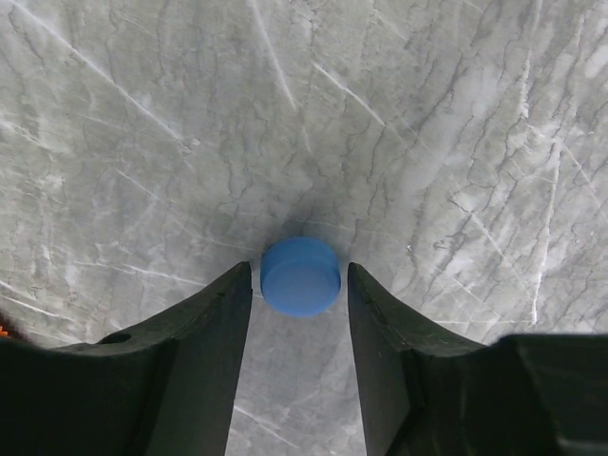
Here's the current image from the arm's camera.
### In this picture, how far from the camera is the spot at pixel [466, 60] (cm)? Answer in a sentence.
It's about 11.9 cm away.

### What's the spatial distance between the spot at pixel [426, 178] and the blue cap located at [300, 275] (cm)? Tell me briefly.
Straight line: 5.9 cm.

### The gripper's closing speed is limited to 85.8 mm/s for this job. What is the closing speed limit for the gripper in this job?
The closing speed limit is 85.8 mm/s.

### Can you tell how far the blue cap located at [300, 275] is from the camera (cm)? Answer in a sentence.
It's roughly 13.7 cm from the lens.

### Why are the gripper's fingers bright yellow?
They aren't yellow; the gripper's fingers are black or dark grey.

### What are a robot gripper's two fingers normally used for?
They are normally used to grasp and hold objects.

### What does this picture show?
A small round blue object sits between the two dark fingers of a gripper, above a grey marbled surface with pale streaks and dark veins.

